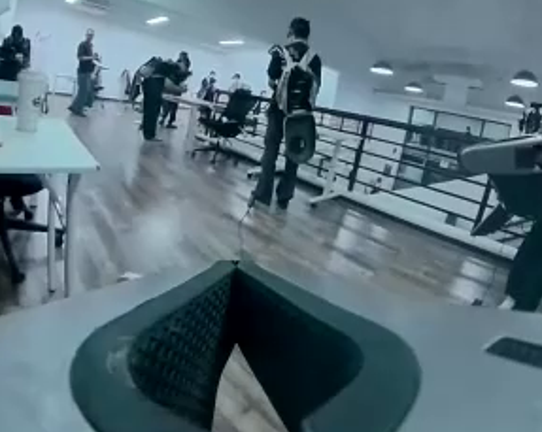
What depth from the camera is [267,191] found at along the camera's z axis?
2738 mm

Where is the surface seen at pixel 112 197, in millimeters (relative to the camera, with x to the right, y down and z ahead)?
(-1243, -94, 2079)

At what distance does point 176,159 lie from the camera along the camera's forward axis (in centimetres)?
344.3

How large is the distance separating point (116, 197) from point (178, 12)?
10.173ft

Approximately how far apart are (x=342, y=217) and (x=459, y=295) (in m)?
1.26

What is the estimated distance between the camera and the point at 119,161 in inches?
112.53

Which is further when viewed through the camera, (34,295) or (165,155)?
(165,155)

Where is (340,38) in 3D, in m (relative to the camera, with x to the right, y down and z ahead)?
(1.330, -3.002, 4.325)

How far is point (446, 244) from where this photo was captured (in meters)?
2.67

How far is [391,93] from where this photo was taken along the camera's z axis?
4.78 metres

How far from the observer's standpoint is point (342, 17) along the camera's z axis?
415.3 cm

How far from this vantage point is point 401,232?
9.120ft

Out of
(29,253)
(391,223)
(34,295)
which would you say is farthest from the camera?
(391,223)

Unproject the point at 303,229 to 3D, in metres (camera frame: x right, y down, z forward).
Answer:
(0.266, 0.113, 2.458)

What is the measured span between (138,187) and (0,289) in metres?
1.54

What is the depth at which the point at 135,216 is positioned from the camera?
1938mm

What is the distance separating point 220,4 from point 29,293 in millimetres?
4545

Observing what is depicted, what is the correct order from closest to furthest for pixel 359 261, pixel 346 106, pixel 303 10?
1. pixel 359 261
2. pixel 303 10
3. pixel 346 106

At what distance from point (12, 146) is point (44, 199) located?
1.52 m

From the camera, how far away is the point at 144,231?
1799 mm

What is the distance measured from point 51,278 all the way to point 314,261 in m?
1.54

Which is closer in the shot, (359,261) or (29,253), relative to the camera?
(29,253)

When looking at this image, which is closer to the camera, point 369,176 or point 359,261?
point 359,261
